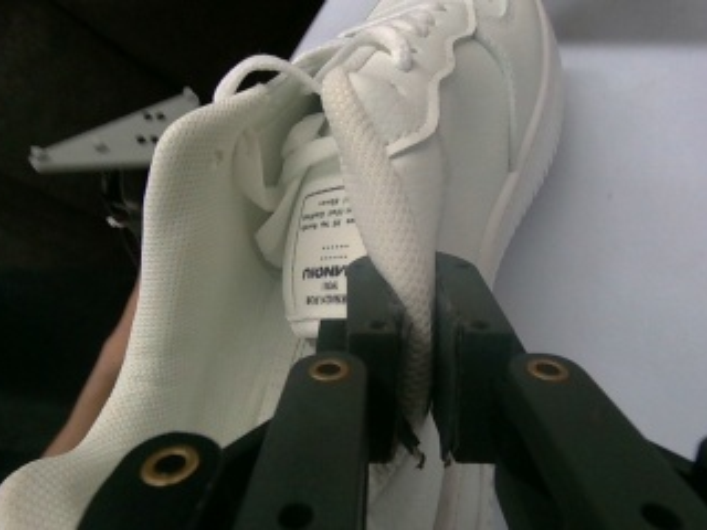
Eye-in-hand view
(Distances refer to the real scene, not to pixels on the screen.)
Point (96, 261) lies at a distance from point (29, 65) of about 0.446 meters.
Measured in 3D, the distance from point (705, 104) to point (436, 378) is 0.179 meters.
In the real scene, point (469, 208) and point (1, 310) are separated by 1.291 meters, point to point.
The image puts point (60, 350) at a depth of 1.230 meters.
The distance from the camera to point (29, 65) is 0.975 meters.
